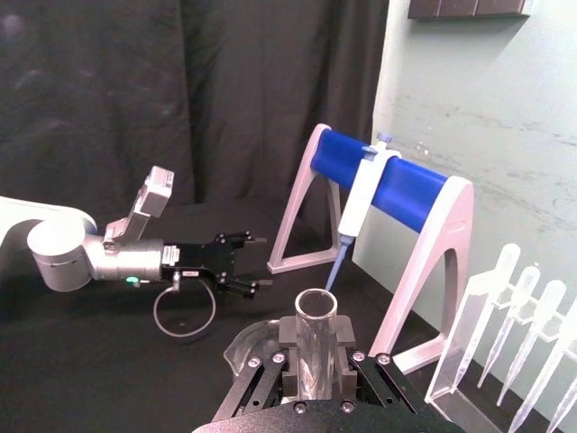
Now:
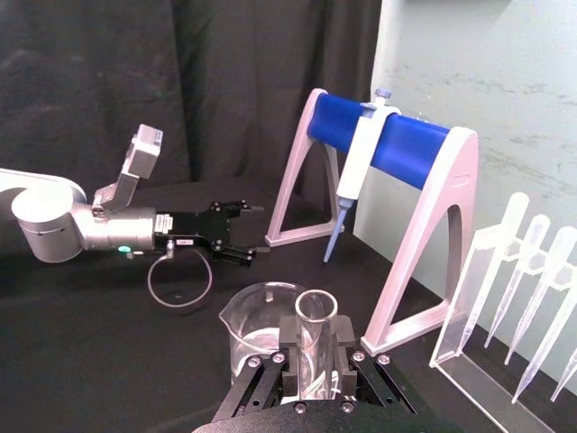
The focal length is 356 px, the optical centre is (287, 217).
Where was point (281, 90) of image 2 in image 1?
[286, 116]
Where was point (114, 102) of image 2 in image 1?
[123, 127]
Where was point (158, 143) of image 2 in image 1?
[169, 185]
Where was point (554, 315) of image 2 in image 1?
[550, 347]
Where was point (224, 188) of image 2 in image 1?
[227, 211]
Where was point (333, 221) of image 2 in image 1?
[334, 249]
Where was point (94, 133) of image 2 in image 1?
[103, 156]
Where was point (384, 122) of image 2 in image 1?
[385, 165]
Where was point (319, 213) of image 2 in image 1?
[320, 239]
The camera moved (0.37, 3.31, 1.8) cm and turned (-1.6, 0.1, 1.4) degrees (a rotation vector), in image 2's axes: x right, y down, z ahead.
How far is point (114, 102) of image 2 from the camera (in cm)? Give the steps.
In image 1: (123, 127)
Lens distortion: small
Corrected for the turn = (123, 127) rotated by (1.6, -0.1, -1.4) degrees = (119, 120)
Disparity in y = 120 - 102 = 18 px
Pixels from centre = 120 - 217 = -97 px
Depth = (focal length * move down - pixels from centre * move ahead) / disparity = (356 * 3.31 - (-97) * 1.8) / 18 = (1178.36 - (-174.6)) / 18 = 1352.96 / 18 = 75.2 cm
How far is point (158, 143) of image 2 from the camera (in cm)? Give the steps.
In image 1: (169, 185)
Lens distortion: small
Corrected for the turn = (169, 185) rotated by (1.6, -0.1, -1.4) degrees = (167, 178)
Disparity in y = 178 - 143 = 35 px
Pixels from centre = 178 - 217 = -39 px
Depth = (focal length * move down - pixels from centre * move ahead) / disparity = (356 * 3.31 - (-39) * 1.8) / 35 = (1178.36 - (-70.2)) / 35 = 1248.56 / 35 = 35.7 cm
